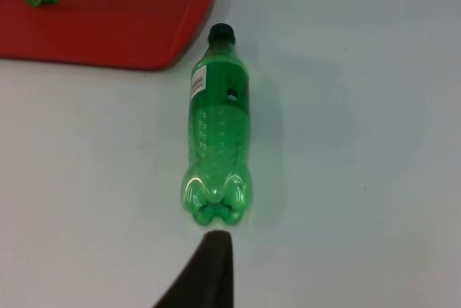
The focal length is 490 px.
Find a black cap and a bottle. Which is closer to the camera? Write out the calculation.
Black cap: at (221, 31), depth ≈ 54.7 cm
Bottle: at (216, 187), depth ≈ 40.7 cm
Depths: 40.7 < 54.7
Closer: bottle
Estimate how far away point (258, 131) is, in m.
0.509
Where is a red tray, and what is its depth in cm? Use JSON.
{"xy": [130, 10], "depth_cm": 63.7}
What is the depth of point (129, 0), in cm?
65.2
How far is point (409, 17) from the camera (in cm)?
62.6
